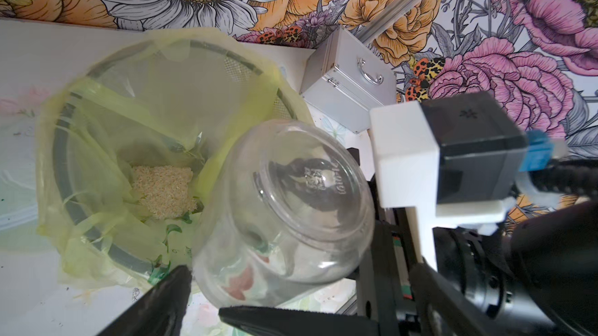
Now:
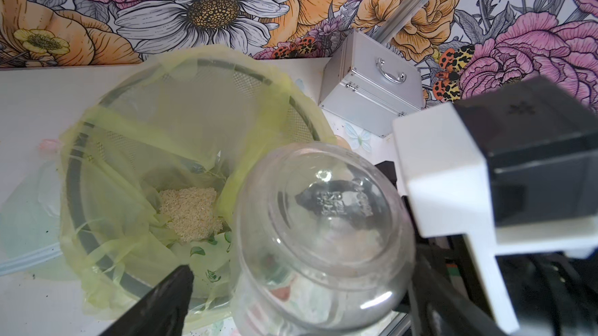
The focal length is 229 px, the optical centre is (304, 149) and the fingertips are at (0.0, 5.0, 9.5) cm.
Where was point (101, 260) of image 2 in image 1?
[89, 231]
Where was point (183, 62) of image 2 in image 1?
[175, 42]
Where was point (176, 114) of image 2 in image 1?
[163, 92]
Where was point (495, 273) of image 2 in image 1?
[430, 240]
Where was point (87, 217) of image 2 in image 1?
[73, 189]
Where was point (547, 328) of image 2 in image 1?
[460, 287]
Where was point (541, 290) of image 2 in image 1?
[457, 260]
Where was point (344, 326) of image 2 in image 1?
[312, 281]
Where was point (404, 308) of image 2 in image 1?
[354, 275]
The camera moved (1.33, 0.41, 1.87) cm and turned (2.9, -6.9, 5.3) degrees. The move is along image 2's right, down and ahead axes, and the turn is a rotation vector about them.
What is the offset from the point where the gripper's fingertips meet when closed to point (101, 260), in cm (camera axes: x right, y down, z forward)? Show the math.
In image 1: (89, 231)
Lens distortion: small
Corrected for the turn = (89, 231) rotated by (-2.9, 6.9, -5.3) degrees = (140, 253)
Parallax in x = 140 - 101 = 39 px
Pixels from centre = 140 - 304 = -164 px
Depth = (focal length * move right - pixels from centre * move ahead) / parallax = (229 * 1.33 - (-164) * 1.87) / 39 = (304.57 - (-306.68)) / 39 = 611.25 / 39 = 15.7 cm
Right of the camera ~ -14.0 cm
Down from the camera ~ 7.2 cm
From the fingertips = (right, down, depth) - fingertips = (-14.0, 7.2, 15.7) - (0.0, 5.0, 9.5) = (-14.0, 2.2, 6.2) cm
Between the fingers? no
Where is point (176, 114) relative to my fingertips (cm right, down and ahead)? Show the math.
In image 1: (163, 92)
Lens distortion: small
Corrected for the turn = (163, 92) rotated by (-2.9, 6.9, -5.3) degrees = (196, 118)
Parallax in x = 196 - 176 = 20 px
Pixels from centre = 196 - 304 = -108 px
Depth = (focal length * move right - pixels from centre * move ahead) / parallax = (229 * 1.33 - (-108) * 1.87) / 20 = (304.57 - (-201.96)) / 20 = 506.53 / 20 = 25.3 cm
Right of the camera ~ -14.2 cm
Down from the camera ~ -3.7 cm
From the fingertips = (right, down, depth) - fingertips = (-14.2, -3.7, 25.3) - (0.0, 5.0, 9.5) = (-14.2, -8.7, 15.8) cm
Between the fingers? no
